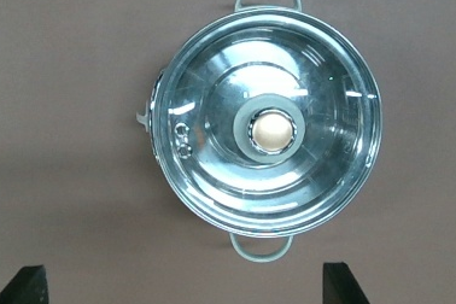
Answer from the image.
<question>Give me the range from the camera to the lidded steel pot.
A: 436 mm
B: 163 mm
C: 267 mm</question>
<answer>A</answer>
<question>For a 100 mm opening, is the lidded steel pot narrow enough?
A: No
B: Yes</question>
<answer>A</answer>
